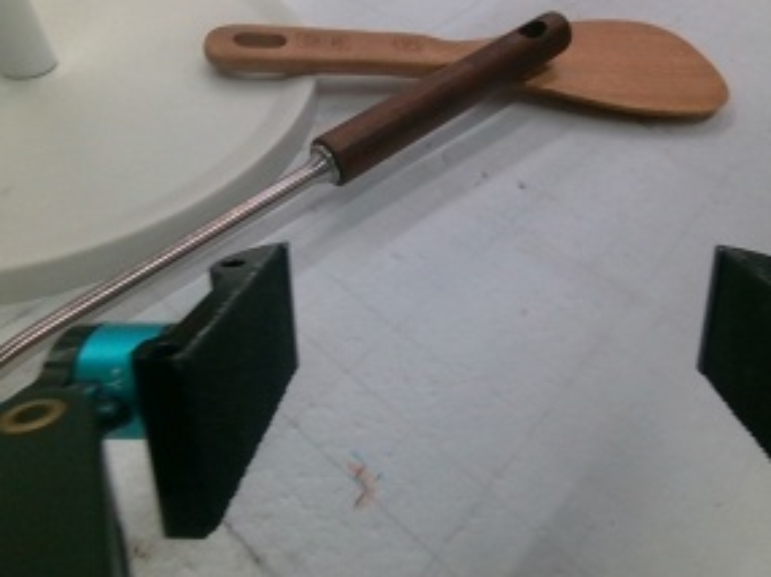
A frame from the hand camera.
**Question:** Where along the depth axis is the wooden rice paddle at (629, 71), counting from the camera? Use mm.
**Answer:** 259 mm.

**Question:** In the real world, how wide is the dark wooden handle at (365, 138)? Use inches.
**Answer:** That'd be about 0.6 in.

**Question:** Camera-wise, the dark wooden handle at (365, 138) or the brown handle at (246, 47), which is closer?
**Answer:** The dark wooden handle is closer to the camera.

